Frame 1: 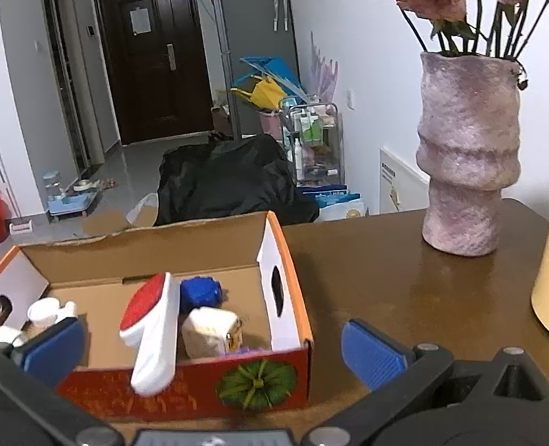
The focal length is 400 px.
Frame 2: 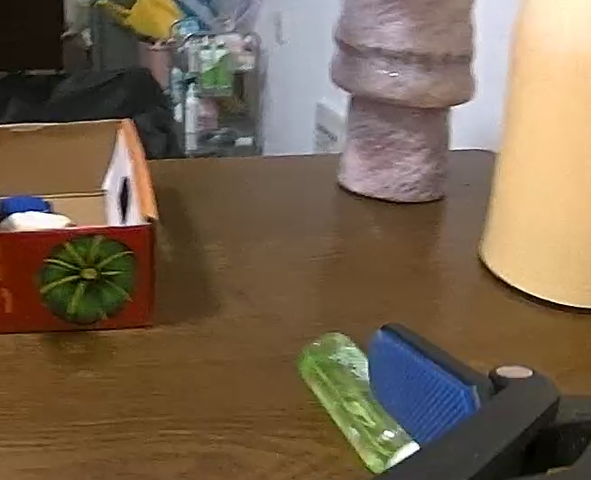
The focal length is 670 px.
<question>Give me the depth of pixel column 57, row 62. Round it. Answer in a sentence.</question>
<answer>Judging by eye, pixel column 57, row 62 is 4.5m from the camera.</answer>
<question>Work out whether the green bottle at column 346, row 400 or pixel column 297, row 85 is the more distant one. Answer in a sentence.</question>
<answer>In terms of distance to the camera, between the green bottle at column 346, row 400 and pixel column 297, row 85 the larger belongs to pixel column 297, row 85.</answer>
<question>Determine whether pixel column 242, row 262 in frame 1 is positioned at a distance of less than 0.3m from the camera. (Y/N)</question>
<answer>N.</answer>
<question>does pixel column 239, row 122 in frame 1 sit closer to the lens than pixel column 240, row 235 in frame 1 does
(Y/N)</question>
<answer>N.</answer>
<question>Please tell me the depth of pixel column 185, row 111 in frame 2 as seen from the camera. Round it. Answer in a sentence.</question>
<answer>The estimated depth of pixel column 185, row 111 in frame 2 from the camera is 2.1m.</answer>
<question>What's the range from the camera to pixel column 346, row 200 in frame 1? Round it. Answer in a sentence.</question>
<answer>The camera is separated from pixel column 346, row 200 in frame 1 by 1.7m.</answer>
